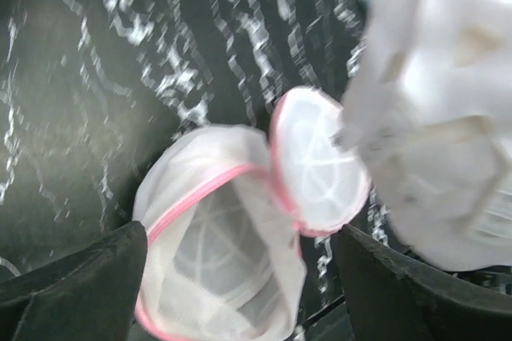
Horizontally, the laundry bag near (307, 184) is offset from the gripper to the right.
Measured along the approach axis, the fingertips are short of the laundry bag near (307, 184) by 0.17m.
